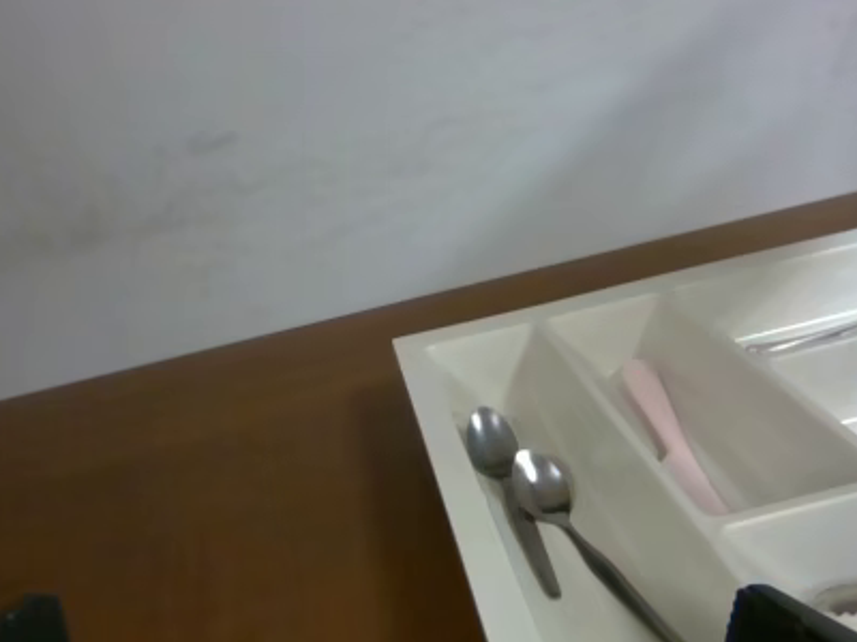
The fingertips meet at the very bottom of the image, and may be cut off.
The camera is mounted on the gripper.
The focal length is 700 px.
(1) Please report the left/right offset of the grey utensil near x=489, y=439 from the gripper. Report lengths in cm.
Solution: right by 4.9 centimeters
(2) I need to line up with the spoon near x=540, y=482. How far sideways in cm?
Solution: right by 7.0 centimeters
(3) Along the gripper's pointing direction, how far is the fingertip plane from the grey utensil near x=489, y=439 in cm?
Solution: roughly 26.8 centimeters
